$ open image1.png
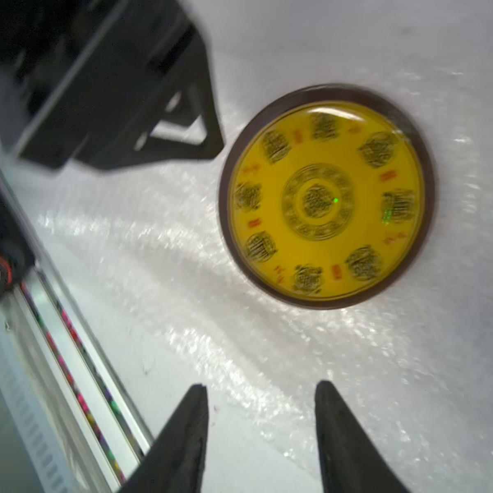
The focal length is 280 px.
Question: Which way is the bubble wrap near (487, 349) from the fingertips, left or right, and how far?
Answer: right by 14.4cm

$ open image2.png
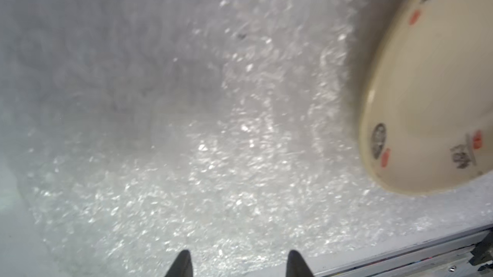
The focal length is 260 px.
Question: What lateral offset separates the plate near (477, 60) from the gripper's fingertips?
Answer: right by 12.4cm

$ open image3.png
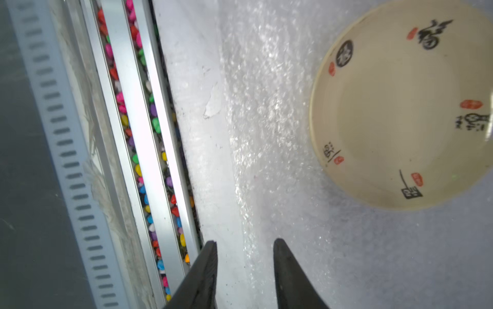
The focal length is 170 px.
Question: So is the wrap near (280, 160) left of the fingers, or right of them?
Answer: right

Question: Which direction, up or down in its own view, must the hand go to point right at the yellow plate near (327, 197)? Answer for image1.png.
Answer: up

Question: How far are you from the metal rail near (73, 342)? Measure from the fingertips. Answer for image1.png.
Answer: approximately 28.1cm

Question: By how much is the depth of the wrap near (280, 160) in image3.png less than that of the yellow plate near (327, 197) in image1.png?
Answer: 4.2cm

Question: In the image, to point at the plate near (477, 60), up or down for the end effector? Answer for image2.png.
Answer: up

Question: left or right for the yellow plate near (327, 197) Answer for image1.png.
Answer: right

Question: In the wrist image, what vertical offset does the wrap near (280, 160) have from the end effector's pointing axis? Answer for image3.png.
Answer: up by 0.5cm

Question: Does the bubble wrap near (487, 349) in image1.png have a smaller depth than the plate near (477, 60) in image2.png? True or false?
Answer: false

